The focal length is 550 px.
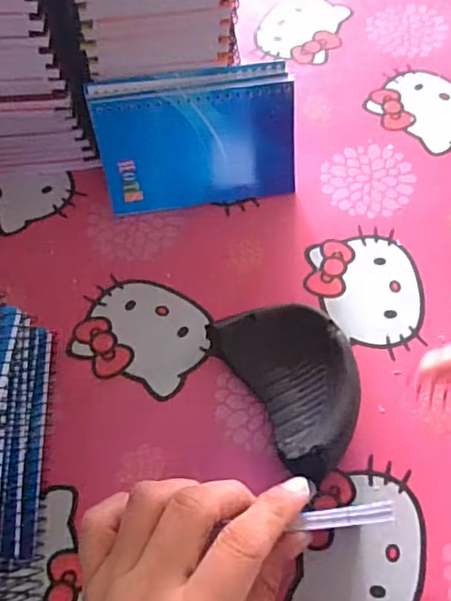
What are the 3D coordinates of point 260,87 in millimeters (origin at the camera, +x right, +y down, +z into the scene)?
(22, -138, 351)

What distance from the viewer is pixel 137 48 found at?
33.3 cm

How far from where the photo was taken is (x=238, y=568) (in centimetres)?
20.7

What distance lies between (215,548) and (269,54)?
15.31 inches

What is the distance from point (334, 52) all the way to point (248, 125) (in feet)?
0.479

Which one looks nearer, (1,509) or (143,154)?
(1,509)

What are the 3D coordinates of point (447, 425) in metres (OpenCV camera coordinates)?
(0.132, 0.073, 0.331)

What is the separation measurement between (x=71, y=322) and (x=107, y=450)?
0.086 metres

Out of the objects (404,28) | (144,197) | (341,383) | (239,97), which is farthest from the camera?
(404,28)

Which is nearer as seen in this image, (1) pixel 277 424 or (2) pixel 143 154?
(1) pixel 277 424

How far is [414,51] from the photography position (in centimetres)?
44.9

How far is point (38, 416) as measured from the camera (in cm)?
33.1

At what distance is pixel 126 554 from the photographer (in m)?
0.215

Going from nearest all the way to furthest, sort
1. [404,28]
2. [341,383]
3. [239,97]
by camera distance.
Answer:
[341,383] < [239,97] < [404,28]

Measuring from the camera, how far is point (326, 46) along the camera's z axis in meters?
0.455

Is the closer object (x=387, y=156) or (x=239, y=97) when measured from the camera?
(x=239, y=97)

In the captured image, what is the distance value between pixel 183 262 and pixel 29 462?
6.19 inches

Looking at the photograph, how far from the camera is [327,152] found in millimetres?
412

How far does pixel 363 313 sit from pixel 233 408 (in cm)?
10.3

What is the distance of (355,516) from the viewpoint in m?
0.239

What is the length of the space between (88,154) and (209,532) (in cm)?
28.6

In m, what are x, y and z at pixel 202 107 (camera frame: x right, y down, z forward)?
(-0.015, -0.126, 0.355)

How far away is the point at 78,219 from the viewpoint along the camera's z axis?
39.9 cm
